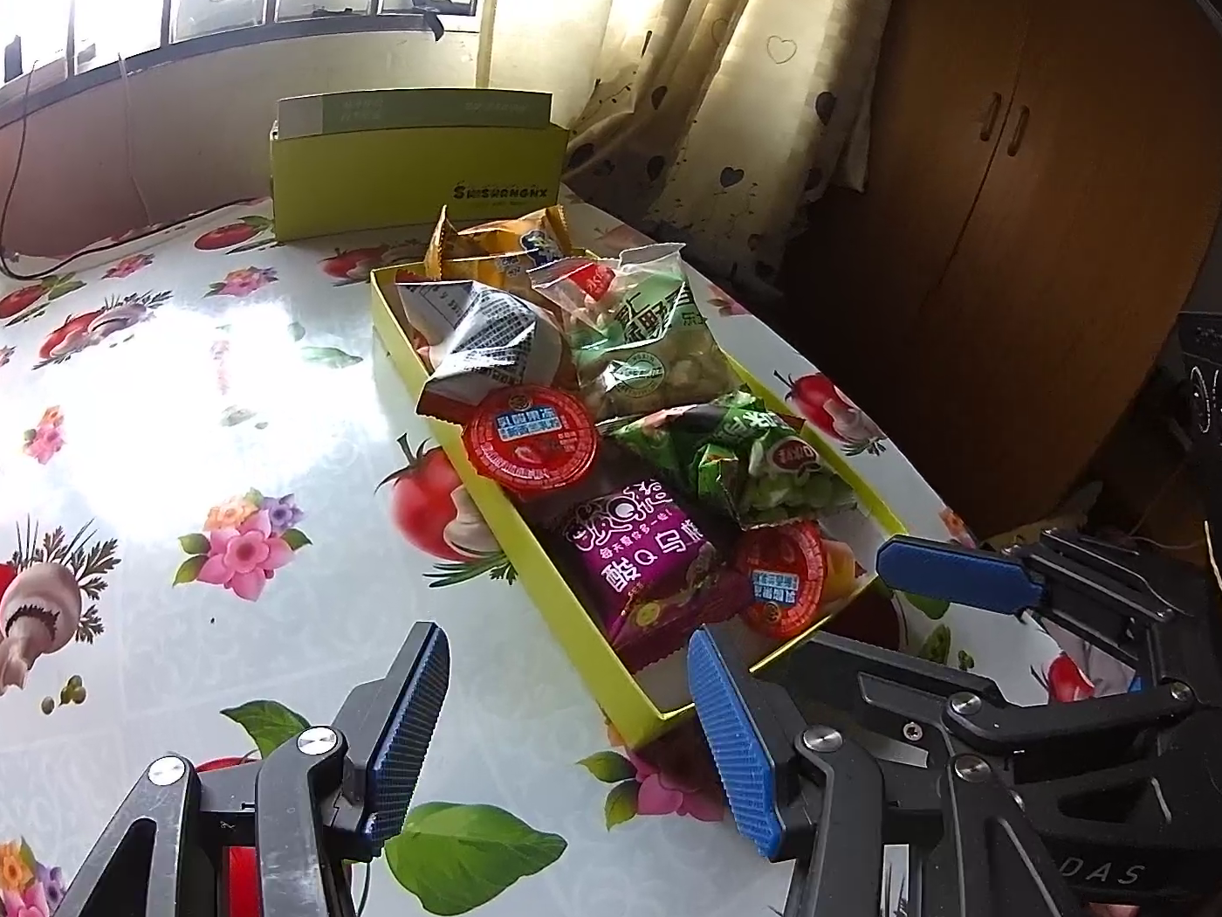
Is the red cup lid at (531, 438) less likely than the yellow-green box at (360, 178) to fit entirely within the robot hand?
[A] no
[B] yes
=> A
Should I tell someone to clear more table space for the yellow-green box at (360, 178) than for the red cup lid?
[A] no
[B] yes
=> B
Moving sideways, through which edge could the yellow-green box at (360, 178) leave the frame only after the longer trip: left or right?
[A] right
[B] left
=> A
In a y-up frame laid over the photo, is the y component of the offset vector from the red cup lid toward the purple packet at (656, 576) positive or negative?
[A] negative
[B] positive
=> A
